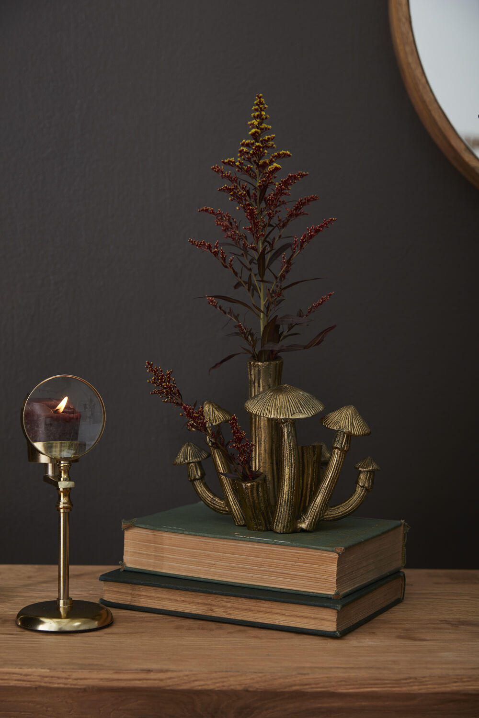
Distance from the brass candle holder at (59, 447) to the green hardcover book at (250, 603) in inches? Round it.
8 in
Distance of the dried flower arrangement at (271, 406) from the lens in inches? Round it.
37 in
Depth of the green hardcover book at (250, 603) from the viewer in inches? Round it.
36 in
